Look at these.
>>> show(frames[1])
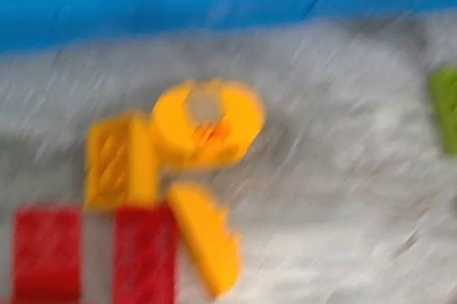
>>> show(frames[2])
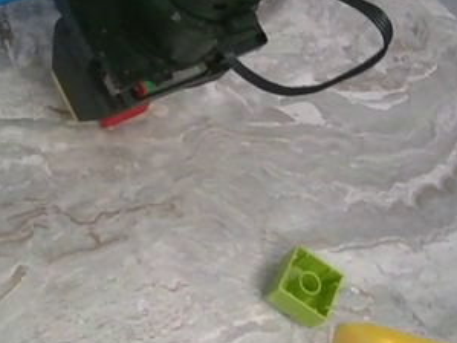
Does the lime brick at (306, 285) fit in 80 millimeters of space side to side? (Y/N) Y.
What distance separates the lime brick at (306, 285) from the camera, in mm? 342
